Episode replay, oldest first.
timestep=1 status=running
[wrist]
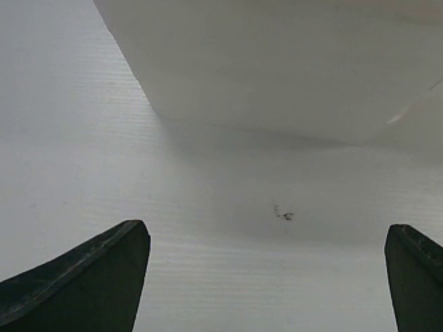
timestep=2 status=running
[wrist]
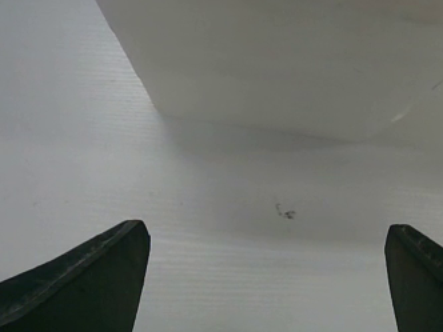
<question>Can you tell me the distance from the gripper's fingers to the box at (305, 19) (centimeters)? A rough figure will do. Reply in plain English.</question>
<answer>My estimate: 10 cm.</answer>
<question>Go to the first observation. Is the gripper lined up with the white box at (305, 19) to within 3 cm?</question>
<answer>Yes.</answer>
